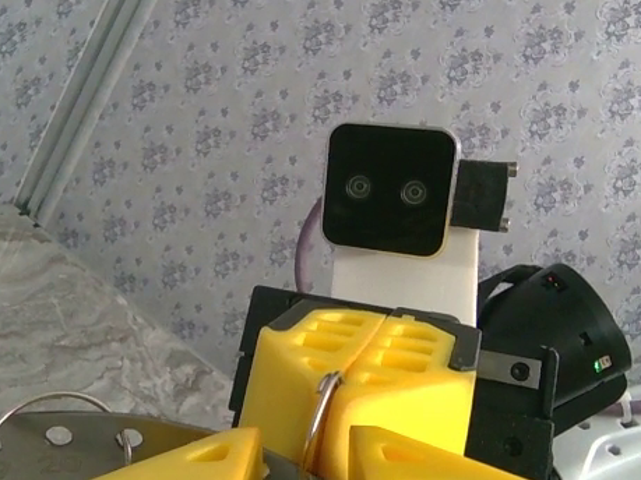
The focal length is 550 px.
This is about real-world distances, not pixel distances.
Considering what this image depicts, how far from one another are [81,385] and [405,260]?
48.2 centimetres

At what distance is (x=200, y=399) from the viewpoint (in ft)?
2.111

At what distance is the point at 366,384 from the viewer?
4.19 inches

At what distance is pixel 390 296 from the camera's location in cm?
18.7

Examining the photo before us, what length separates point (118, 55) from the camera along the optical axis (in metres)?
0.756

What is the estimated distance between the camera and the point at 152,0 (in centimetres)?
74.1

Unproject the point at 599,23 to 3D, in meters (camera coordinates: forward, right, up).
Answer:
(0.630, 0.313, 0.244)

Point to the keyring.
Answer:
(319, 420)

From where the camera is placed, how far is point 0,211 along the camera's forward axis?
0.740 m

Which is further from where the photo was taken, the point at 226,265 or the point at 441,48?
the point at 226,265

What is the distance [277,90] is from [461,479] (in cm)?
69.8

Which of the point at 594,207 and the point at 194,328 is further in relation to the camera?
the point at 194,328

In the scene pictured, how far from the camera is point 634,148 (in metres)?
0.641

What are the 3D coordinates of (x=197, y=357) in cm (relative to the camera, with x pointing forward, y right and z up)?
(71.4, -16.3, -15.6)

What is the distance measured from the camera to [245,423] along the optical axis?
12.1 cm

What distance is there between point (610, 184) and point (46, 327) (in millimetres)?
666

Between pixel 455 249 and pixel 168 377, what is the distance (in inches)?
21.32

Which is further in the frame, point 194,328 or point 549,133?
point 194,328
